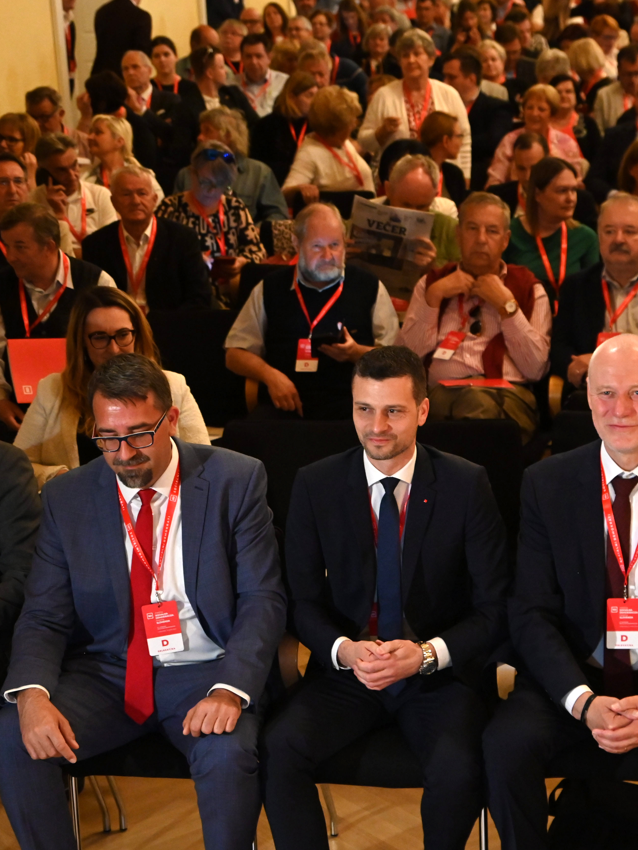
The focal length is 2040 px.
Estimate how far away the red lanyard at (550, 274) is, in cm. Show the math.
Edges: (538, 236), (558, 313)
Physical size ≈ 29.9 cm
Size in pixels = √((558 - 538)² + (313 - 236)²) = 80 px
Depth = focal length × physical size / size in pixels = 2040 × 29.9 / 80 = 762.5 cm
